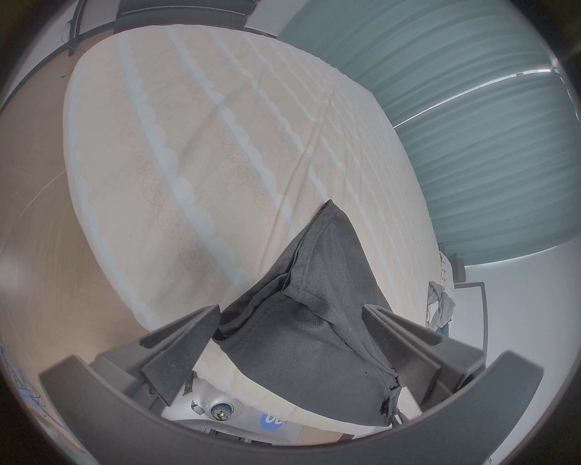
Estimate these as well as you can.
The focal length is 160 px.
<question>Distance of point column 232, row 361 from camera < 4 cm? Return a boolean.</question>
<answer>False</answer>
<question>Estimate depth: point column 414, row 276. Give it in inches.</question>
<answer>16.0 in</answer>
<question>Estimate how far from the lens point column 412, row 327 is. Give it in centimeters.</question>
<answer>5.4 cm</answer>
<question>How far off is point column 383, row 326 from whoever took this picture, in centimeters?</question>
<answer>6.5 cm</answer>
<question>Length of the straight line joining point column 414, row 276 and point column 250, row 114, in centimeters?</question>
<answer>58.2 cm</answer>
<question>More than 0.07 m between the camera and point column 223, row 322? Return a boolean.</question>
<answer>True</answer>
